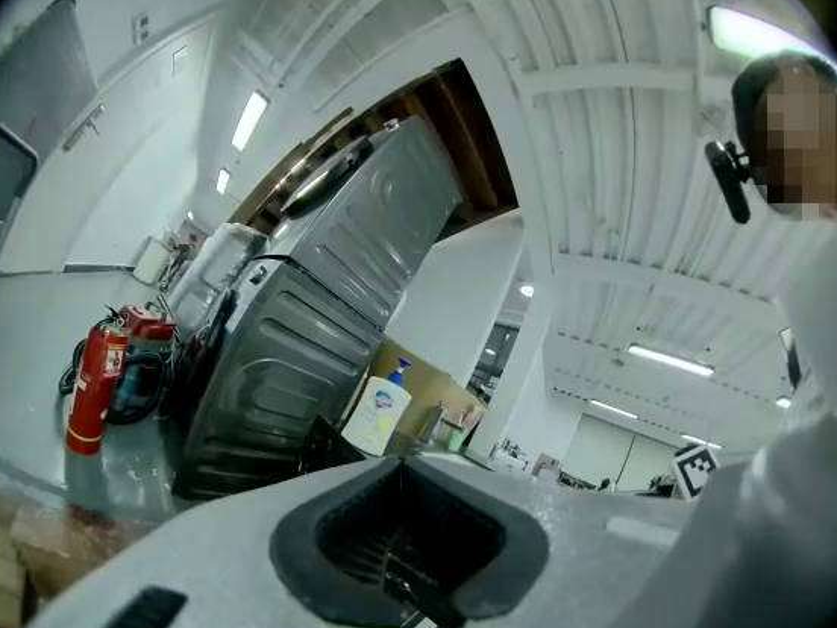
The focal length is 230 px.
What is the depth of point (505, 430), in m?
2.008
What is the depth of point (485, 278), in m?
1.767
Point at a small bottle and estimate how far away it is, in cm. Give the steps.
Location: (387, 410)
Opposite edges: (359, 448), (401, 365)
Apparent size = sqrt((401 - 359)**2 + (448 - 365)**2) = 93 px
Actual size ~ 18.8 cm
Distance = focal length * actual size / apparent size = 230 * 18.8 / 93 = 46.5 cm
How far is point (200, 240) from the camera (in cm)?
354.3
